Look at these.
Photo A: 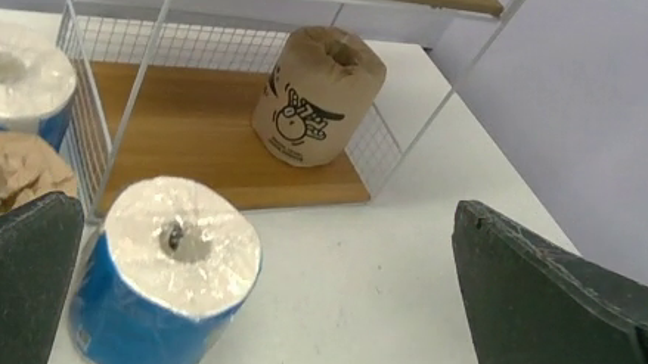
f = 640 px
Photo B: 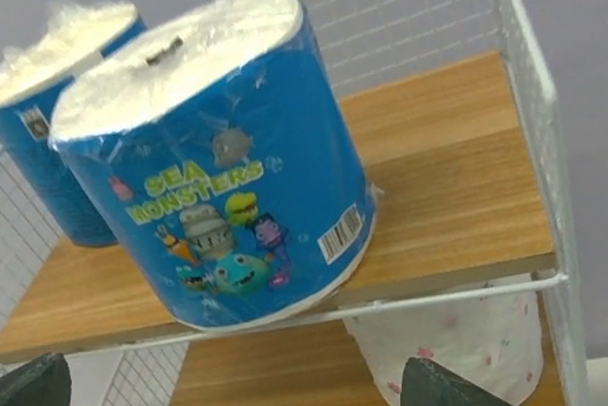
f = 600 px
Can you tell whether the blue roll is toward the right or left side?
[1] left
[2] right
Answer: 1
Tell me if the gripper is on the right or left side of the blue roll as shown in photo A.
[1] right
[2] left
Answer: 1
